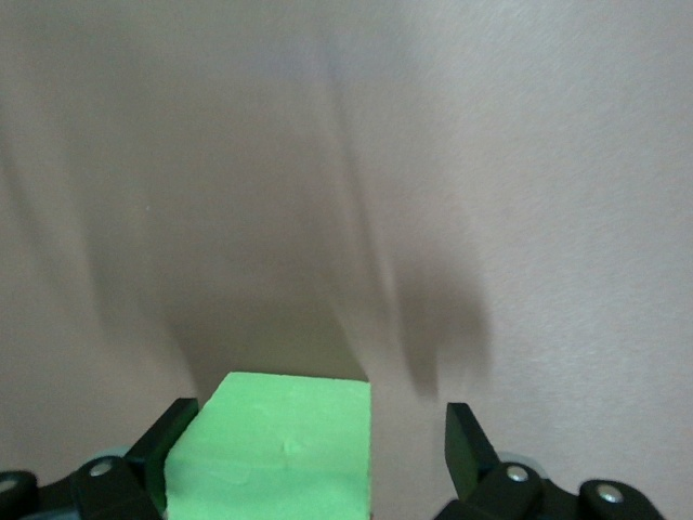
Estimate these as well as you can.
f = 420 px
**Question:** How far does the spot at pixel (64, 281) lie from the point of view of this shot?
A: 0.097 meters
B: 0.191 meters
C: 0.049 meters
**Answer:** B

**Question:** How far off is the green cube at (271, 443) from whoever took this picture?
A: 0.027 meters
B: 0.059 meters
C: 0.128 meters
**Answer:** C

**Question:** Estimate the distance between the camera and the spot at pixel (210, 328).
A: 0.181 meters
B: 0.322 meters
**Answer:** A

